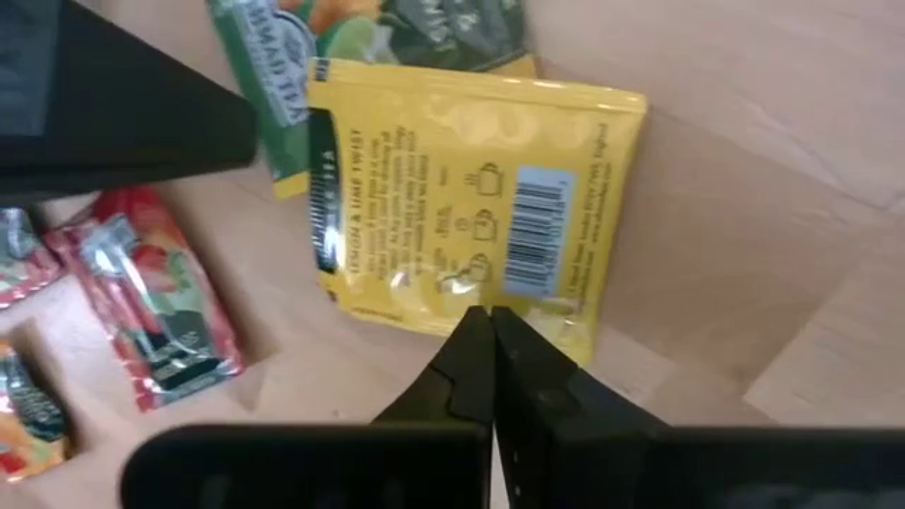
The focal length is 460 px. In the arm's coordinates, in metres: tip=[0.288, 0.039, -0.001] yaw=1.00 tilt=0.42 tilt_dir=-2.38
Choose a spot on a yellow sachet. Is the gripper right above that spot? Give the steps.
Yellow sachet: pixel (470, 163)
Where the gripper would land: (505, 317)
Offset right in the image ≈ -0.006 m
Offset up in the image ≈ 0.039 m
Image right, in the arm's axes = (cos(yaw), sin(yaw)) = (cos(1.00), sin(1.00)) = (0.540, 0.841)
Image up, in the arm's axes = (-sin(yaw), cos(yaw)) = (-0.841, 0.540)
Move = offset right · image right + offset up · image up = -0.006 · (0.540, 0.841) + 0.039 · (-0.841, 0.540) = (-0.036, 0.016) m
Goal = tip + move = (0.288, 0.039) + (-0.036, 0.016) = (0.252, 0.055) m
Distance to move = √((-0.036)² + 0.016²) = 0.039 m
Lined up (within 0.02 m)? 0.039 ≥ 0.02, so no
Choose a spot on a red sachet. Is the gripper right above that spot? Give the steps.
Red sachet: pixel (120, 246)
Where the gripper would land: (505, 317)
Offset right in the image ≈ -0.132 m
Offset up in the image ≈ 0.007 m
Image right, in the arm's axes = (cos(yaw), sin(yaw)) = (cos(1.00), sin(1.00)) = (0.540, 0.841)
Image up, in the arm's axes = (-sin(yaw), cos(yaw)) = (-0.841, 0.540)
Move = offset right · image right + offset up · image up = -0.132 · (0.540, 0.841) + 0.007 · (-0.841, 0.540) = (-0.077, -0.107) m
Goal = tip + move = (0.288, 0.039) + (-0.077, -0.107) = (0.211, -0.068) m
Distance to move = √((-0.077)² + (-0.107)²) = 0.132 m
Lined up (within 0.02 m)? 0.132 ≥ 0.02, so no
